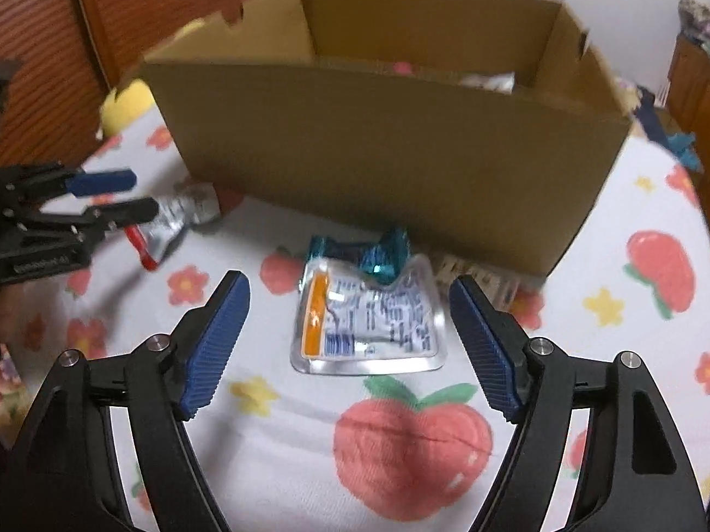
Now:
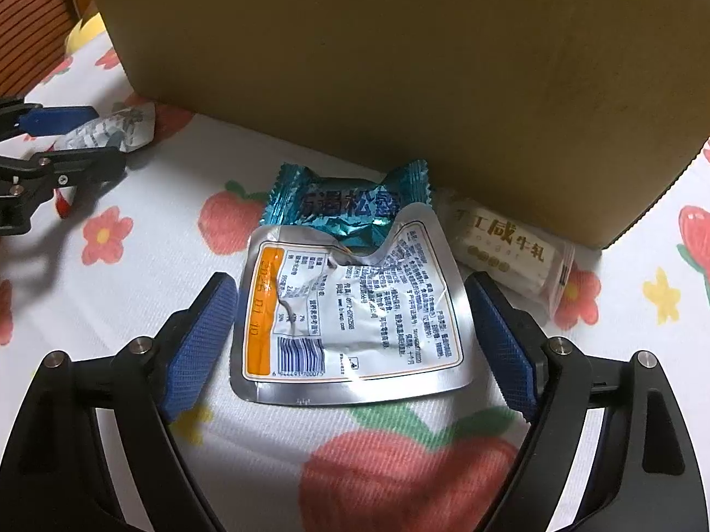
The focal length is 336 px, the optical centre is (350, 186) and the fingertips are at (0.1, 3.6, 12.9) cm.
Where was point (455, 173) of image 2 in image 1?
[425, 233]
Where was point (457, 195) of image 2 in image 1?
[432, 248]
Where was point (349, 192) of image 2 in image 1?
[357, 251]
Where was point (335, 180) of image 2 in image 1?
[348, 244]
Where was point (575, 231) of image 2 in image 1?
[518, 264]
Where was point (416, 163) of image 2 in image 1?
[399, 228]
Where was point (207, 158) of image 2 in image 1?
[259, 229]
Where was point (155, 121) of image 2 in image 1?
[218, 201]
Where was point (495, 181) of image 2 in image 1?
[454, 236]
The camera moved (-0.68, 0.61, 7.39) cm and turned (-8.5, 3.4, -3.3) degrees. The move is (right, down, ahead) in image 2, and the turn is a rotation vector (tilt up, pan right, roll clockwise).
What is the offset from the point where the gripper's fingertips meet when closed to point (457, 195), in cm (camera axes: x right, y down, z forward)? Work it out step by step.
Match in image 1: (432, 248)
Lens distortion: small
With the camera's turn undone = (432, 248) rotated by (8.5, -3.4, 3.3) degrees = (408, 201)
Disparity in x = 408 - 457 = -49 px
Pixels from centre = 408 - 350 = 58 px
Depth = (focal length × move right - pixels from centre × move ahead) / disparity = (336 × (-0.68) - 58 × 7.39) / (-49) = (-228.48 - 428.62) / (-49) = -657.1 / (-49) = 13.4 cm
Right of the camera = (x - centre x) × depth / focal length = (457 - 350) × 13.4 / 336 = 4.3 cm
Down from the camera = (y - centre y) × depth / focal length = (195 - 186) × 13.4 / 336 = 0.4 cm
Offset = (right, down, depth) - fingertips = (4.3, 0.4, 13.4) - (0.1, 3.6, 12.9) = (4.2, -3.2, 0.5) cm
Would closing now pinch that exact spot? no
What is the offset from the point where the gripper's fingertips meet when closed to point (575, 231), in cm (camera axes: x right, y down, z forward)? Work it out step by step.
Match in image 1: (518, 264)
Lens distortion: too large to triangulate
Depth ≈ 12.0 cm
Right of the camera ≈ 9.7 cm
Down from the camera ≈ 1.9 cm
Offset = (right, down, depth) - fingertips = (9.7, 1.9, 12.0) - (0.1, 3.6, 12.9) = (9.6, -1.7, -0.9) cm
Would closing now pinch that exact spot? no
